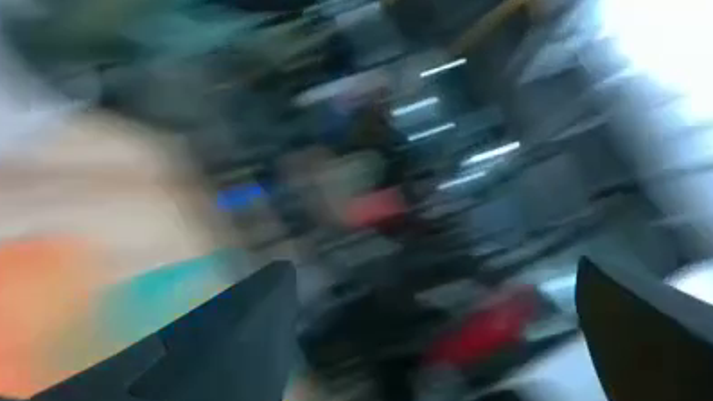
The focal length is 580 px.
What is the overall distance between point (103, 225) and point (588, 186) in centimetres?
174.4

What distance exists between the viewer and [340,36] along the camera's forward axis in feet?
6.684

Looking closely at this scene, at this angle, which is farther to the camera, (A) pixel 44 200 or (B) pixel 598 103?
(B) pixel 598 103

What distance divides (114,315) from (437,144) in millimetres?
1703

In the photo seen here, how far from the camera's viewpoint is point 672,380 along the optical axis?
7.5 centimetres

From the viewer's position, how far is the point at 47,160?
51.3 centimetres

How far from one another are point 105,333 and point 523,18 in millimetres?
1867

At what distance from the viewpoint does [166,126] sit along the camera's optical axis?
2.791ft

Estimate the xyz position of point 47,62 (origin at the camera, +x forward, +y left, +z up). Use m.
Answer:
(0.387, 0.203, 0.091)

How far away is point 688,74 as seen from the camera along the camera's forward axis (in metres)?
1.838

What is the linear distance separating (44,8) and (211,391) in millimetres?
372

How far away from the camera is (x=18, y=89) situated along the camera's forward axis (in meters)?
0.377

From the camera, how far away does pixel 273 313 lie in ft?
0.296

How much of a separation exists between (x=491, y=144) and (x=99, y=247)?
1634 millimetres

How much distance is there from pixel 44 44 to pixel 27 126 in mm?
59

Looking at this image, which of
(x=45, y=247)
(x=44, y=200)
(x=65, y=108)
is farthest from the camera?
(x=44, y=200)

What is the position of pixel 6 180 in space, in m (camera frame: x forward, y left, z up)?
(0.445, 0.262, 0.015)

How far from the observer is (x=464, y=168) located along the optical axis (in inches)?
78.23

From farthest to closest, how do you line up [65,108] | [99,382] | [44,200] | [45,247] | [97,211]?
[97,211], [44,200], [65,108], [45,247], [99,382]

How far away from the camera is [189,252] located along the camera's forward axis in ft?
2.251

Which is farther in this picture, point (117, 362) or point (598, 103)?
point (598, 103)

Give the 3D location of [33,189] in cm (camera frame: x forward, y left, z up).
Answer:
(47.0, 25.6, 0.9)

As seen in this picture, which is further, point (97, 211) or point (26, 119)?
point (97, 211)
